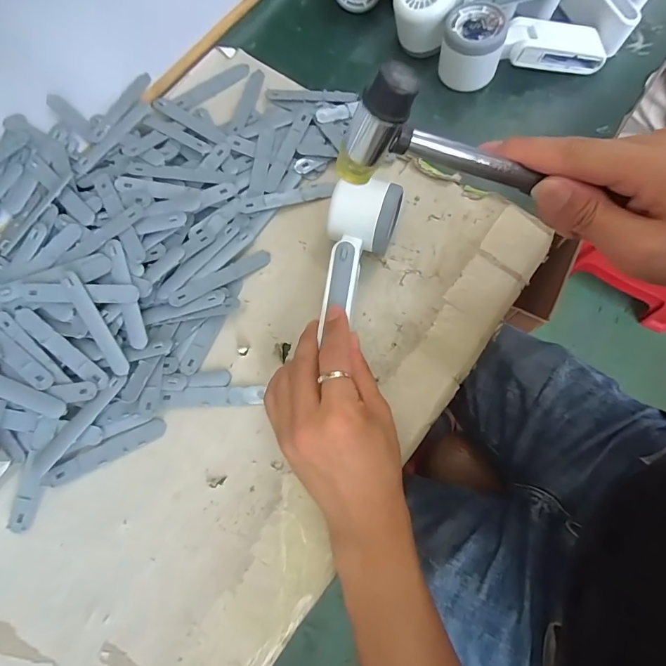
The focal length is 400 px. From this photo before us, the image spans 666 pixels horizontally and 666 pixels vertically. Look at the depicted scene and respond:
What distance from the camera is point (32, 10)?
1.777ft

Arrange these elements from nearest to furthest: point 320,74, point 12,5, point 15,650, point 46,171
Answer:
point 15,650, point 46,171, point 320,74, point 12,5

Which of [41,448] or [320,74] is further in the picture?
[320,74]

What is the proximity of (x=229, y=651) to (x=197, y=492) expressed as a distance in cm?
11.0

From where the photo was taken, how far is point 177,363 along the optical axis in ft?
1.10

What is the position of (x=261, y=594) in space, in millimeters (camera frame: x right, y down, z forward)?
(-52, 191, 291)

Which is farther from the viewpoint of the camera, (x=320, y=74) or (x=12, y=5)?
(x=12, y=5)

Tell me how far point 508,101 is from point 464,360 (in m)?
0.28

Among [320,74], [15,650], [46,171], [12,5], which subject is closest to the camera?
[15,650]

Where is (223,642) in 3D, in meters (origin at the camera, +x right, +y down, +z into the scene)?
(-0.078, 0.219, 0.281)

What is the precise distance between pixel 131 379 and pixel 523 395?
0.44m

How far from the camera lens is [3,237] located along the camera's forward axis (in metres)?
0.35

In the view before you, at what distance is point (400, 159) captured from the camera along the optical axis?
0.39 m

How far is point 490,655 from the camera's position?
0.39 m

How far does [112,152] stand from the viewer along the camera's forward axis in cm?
37.5

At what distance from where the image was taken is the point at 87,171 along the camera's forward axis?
369 mm

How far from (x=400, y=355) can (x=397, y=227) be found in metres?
0.12

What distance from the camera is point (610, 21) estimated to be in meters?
0.39

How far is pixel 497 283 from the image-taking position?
35.5 cm

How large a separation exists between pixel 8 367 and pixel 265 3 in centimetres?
45.1

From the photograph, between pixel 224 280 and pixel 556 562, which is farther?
pixel 556 562

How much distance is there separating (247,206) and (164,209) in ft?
0.24

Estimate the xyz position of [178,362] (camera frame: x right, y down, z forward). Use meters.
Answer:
(-0.131, 0.025, 0.337)
